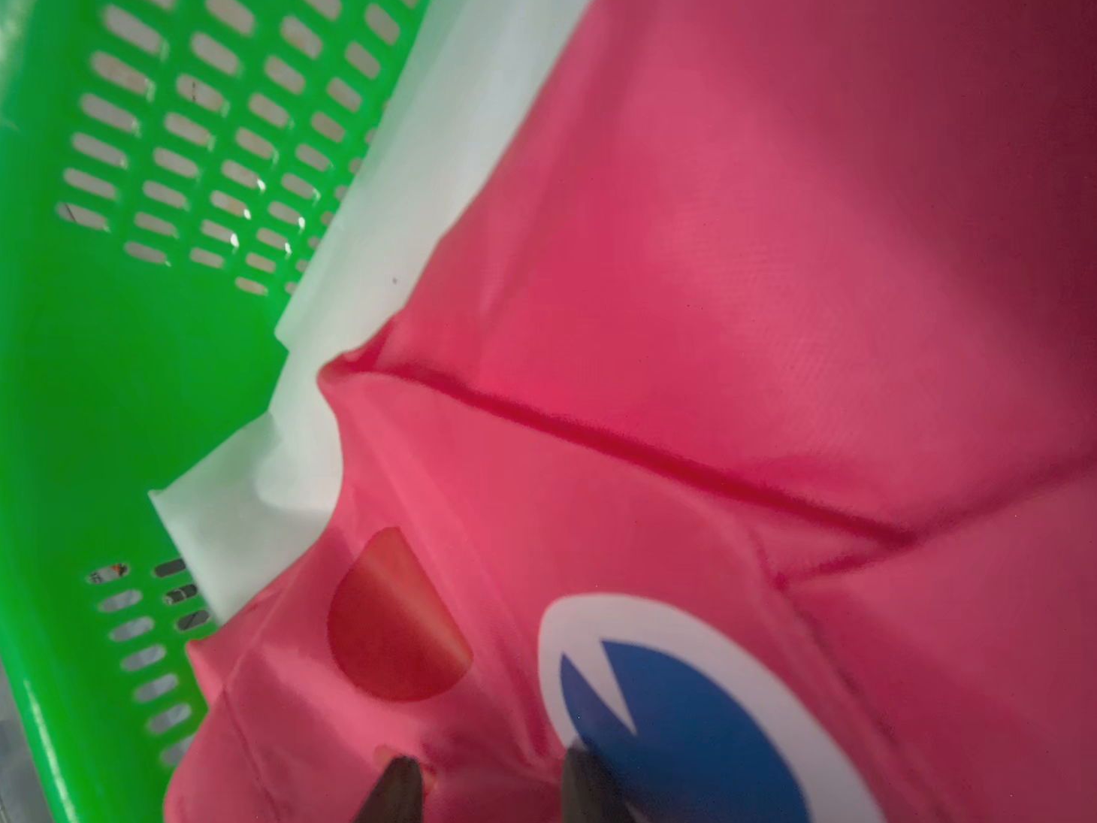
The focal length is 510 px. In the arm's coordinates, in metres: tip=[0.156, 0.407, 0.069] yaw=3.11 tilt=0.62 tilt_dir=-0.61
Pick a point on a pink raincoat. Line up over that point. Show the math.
Pink raincoat: at (797, 309)
Spot straight below the gripper: (532, 719)
Error right in the image ~ 0.044 m
Error up in the image ~ 0.073 m
Image right, in the arm's axes = (cos(yaw), sin(yaw)) = (cos(3.11), sin(3.11)) = (-1.000, 0.032)
Image up, in the arm's axes = (-sin(yaw), cos(yaw)) = (-0.032, -1.000)
Move = error right * image right + error up * image up = 0.044 * (-1.000, 0.032) + 0.073 * (-0.032, -1.000) = (-0.046, -0.072) m
Target = tip + move = (0.156, 0.407) + (-0.046, -0.072) = (0.110, 0.335) m
Distance to move = sqrt((-0.046)**2 + (-0.072)**2) = 0.085 m
Lined up before moving (within 0.02 m)? 0.085 >= 0.02, so no
